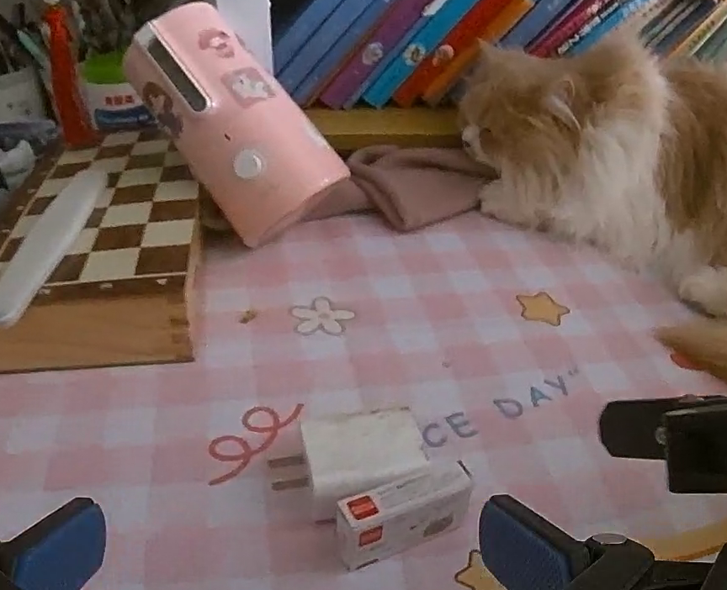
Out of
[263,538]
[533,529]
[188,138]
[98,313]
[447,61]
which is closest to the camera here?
[533,529]

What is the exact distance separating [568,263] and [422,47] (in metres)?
0.254

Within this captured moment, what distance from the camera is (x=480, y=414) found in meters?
0.314

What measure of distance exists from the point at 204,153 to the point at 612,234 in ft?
0.990

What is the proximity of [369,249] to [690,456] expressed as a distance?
1.052ft

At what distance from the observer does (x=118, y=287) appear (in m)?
0.312

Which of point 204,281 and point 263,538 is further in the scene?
point 204,281

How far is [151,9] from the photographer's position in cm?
63.4

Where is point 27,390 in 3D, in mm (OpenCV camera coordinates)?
(-185, 51, 309)

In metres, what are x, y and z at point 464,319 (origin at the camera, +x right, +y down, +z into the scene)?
(0.061, 0.015, 0.381)

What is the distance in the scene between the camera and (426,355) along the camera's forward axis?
1.151 feet

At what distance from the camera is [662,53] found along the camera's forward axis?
0.573 metres

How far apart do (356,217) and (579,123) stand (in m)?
0.187

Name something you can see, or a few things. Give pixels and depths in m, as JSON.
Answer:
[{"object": "white charger plug", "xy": [359, 448], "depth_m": 0.256}, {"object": "tilted pink cylinder", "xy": [233, 134], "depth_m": 0.380}, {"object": "wooden chessboard box", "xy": [92, 270], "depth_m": 0.325}, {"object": "folded cloth", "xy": [418, 183], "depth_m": 0.489}, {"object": "red label", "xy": [363, 507], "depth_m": 0.227}, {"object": "fluffy orange cat", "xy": [695, 183], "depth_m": 0.439}]

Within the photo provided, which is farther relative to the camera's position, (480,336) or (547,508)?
(480,336)

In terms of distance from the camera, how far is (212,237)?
1.476ft

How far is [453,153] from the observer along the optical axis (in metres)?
0.520

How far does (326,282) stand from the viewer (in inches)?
16.01
